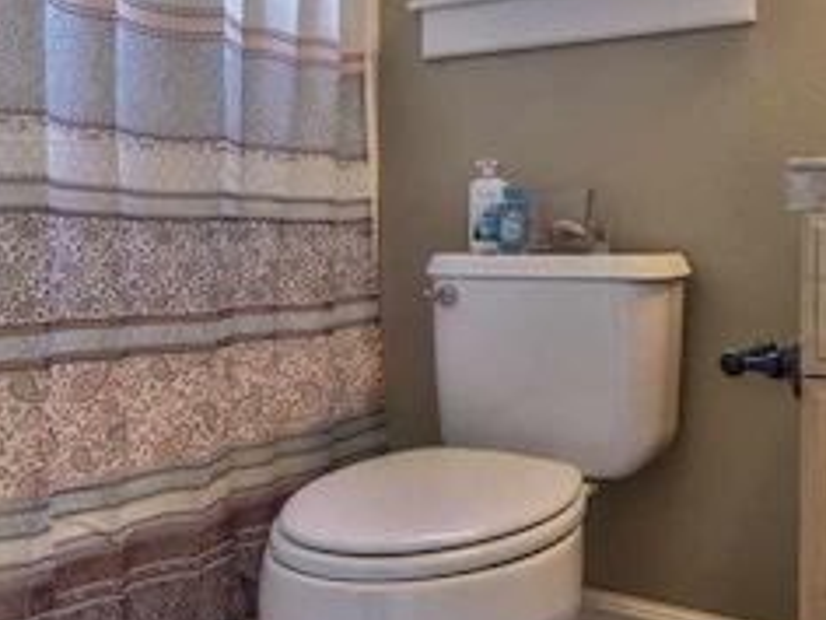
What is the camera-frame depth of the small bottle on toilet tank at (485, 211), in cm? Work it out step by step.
Opposite edges: (490, 157), (480, 253)
Real size parallel to the image plane ~ 16.3 cm
Size in pixels = sqrt((490 - 480)**2 + (253 - 157)**2) = 97 px
Focal length ~ 940 px
Depth = focal length * real size / size in pixels = 940 * 16.3 / 97 = 158.0 cm
